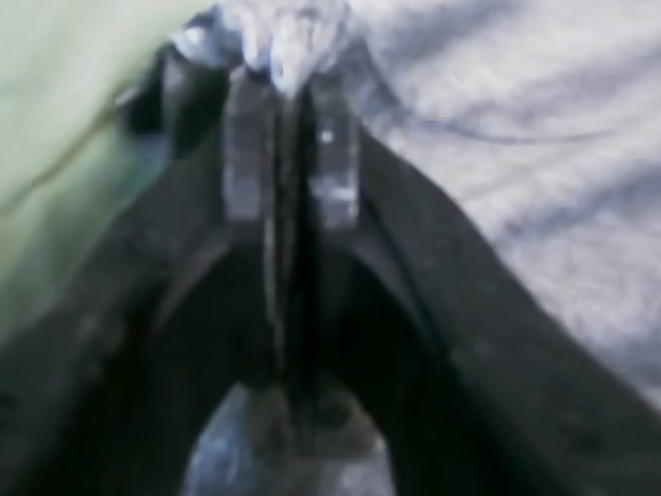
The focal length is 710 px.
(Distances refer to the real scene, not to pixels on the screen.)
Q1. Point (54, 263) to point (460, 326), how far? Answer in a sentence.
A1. The distance separating point (54, 263) and point (460, 326) is roughly 5.9 inches.

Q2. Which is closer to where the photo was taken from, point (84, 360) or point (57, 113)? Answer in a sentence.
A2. In the comparison between point (84, 360) and point (57, 113), the closer to the camera is point (84, 360).

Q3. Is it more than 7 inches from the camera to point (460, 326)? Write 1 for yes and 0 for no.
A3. 0

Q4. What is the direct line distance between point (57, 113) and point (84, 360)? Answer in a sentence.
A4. Between point (57, 113) and point (84, 360), the distance is 6.0 inches.

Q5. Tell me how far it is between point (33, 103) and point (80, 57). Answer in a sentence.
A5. A string stretched from point (33, 103) to point (80, 57) would measure 0.8 inches.

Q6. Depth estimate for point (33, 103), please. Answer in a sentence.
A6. Point (33, 103) appears at a camera distance of 7.9 inches.

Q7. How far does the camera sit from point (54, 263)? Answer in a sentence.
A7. Point (54, 263) appears at a camera distance of 7.6 inches.

